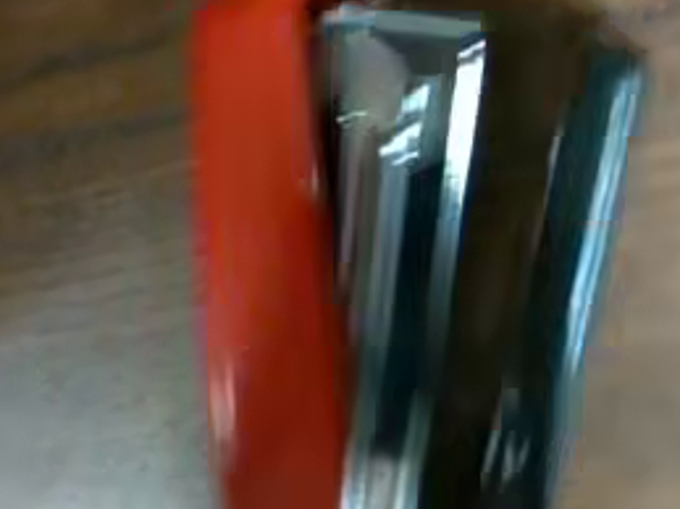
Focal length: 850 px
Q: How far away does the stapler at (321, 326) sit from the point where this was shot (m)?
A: The camera is 0.087 m from the stapler at (321, 326).
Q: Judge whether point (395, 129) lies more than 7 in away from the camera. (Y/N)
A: N
